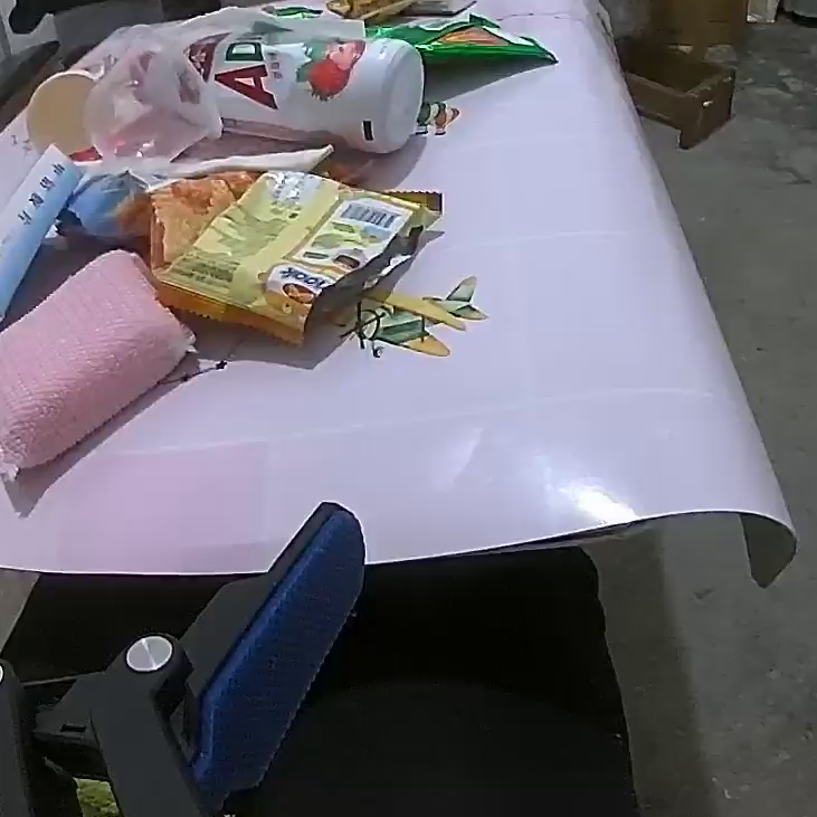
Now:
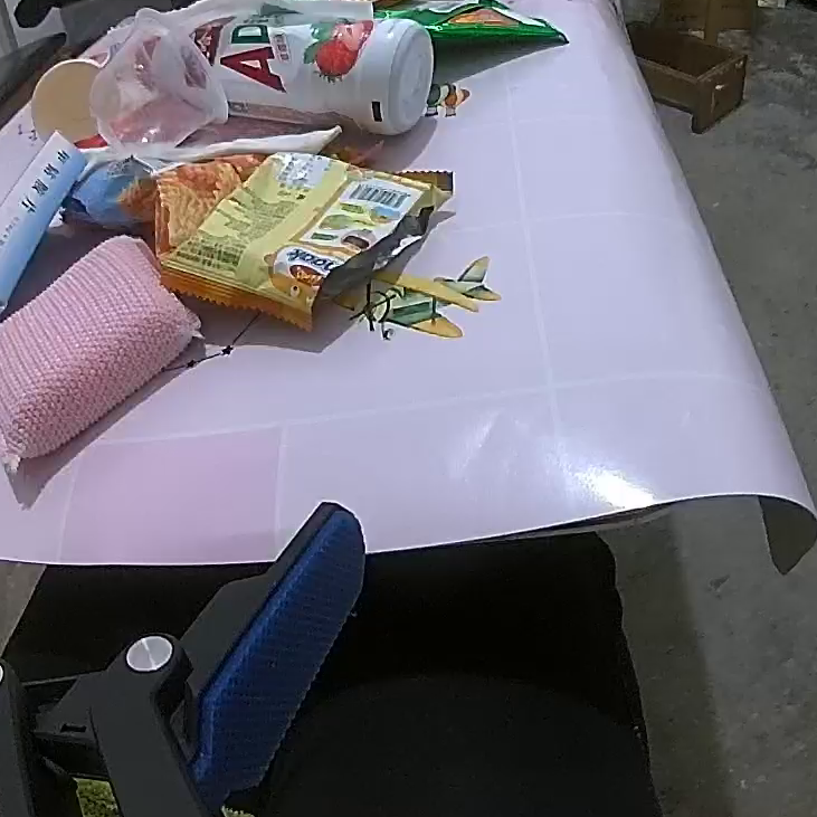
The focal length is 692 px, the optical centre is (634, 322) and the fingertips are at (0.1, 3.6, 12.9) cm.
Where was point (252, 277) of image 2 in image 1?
[244, 294]
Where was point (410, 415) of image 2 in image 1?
[398, 429]
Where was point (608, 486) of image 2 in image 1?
[590, 501]
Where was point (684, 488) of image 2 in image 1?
[666, 504]
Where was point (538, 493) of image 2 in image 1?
[521, 507]
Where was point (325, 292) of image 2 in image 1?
[317, 310]
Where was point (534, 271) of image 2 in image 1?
[519, 289]
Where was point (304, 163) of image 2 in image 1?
[296, 182]
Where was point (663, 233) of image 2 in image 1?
[647, 251]
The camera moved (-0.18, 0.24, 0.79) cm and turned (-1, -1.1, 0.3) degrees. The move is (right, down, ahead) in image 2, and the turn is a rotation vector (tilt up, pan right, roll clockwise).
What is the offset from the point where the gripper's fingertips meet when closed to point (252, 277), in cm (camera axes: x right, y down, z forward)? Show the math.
Same point in image 1: (244, 294)
Lens distortion: too large to triangulate
Estimated depth ≈ 23.7 cm
Right of the camera ≈ -14.7 cm
Down from the camera ≈ -1.7 cm
Offset = (right, down, depth) - fingertips = (-14.7, -1.7, 23.7) - (0.1, 3.6, 12.9) = (-14.8, -5.3, 10.8) cm
Is that point where the fingertips would close? no
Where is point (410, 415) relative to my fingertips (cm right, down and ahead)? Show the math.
Same point in image 1: (398, 429)
Lens distortion: small
Corrected for the turn = (398, 429) rotated by (1, 1.1, -0.3) degrees = (414, 417)
Parallax in x = 414 - 410 = 4 px, too small to triangulate
Estimated depth ≈ 22.5 cm
Right of the camera ≈ -7.6 cm
Down from the camera ≈ 3.1 cm
Offset = (right, down, depth) - fingertips = (-7.6, 3.1, 22.5) - (0.1, 3.6, 12.9) = (-7.7, -0.5, 9.6) cm
Is that point where the fingertips would close? no
